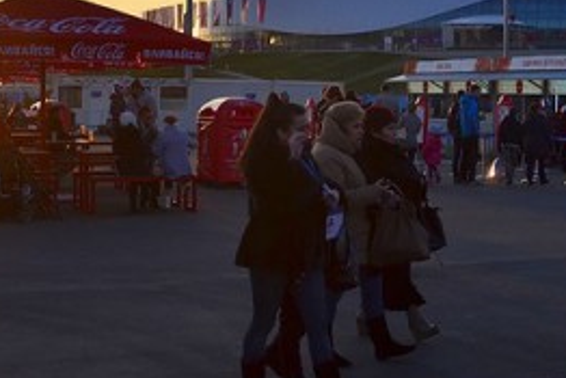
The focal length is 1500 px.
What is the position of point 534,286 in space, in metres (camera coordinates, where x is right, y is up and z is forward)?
(2.01, -0.78, 11.92)

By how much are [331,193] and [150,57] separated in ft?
41.1

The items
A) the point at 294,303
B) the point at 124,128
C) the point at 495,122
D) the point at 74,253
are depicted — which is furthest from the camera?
the point at 495,122

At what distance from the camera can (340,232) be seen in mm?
8030

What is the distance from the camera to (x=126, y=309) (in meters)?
10.9

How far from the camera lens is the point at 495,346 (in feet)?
30.3

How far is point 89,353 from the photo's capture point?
360 inches

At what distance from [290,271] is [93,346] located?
2386 mm

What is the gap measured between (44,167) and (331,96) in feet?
13.3

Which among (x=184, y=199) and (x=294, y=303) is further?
(x=184, y=199)

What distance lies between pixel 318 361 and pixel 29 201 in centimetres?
1127

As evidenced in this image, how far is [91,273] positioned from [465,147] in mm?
14237

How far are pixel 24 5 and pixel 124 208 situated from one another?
298 centimetres

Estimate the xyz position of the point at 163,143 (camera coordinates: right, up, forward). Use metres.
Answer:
(-1.52, 0.58, 19.29)

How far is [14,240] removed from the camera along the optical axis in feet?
52.0

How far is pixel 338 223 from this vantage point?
7961 millimetres

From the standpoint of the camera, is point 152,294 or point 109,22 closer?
point 152,294

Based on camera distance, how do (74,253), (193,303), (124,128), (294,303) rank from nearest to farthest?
(294,303), (193,303), (74,253), (124,128)

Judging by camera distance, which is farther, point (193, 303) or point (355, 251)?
point (193, 303)

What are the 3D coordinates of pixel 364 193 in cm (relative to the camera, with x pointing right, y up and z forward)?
(46, -2, 845)

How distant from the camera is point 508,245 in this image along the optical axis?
15120 mm

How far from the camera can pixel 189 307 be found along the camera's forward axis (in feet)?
36.0

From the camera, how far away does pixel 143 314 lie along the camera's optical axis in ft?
35.0
